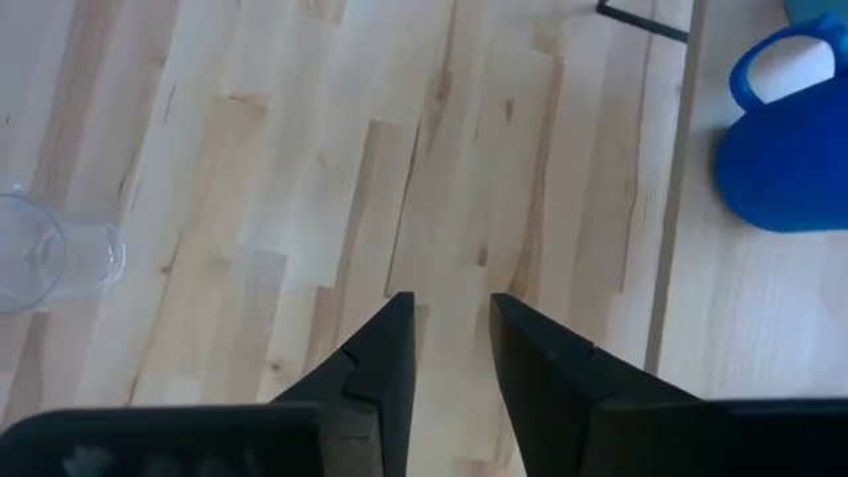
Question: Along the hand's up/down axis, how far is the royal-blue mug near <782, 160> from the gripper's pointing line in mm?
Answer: Up: 12 mm.

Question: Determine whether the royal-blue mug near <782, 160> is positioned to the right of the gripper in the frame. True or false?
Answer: True.

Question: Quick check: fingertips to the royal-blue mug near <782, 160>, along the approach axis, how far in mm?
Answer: Approx. 143 mm.

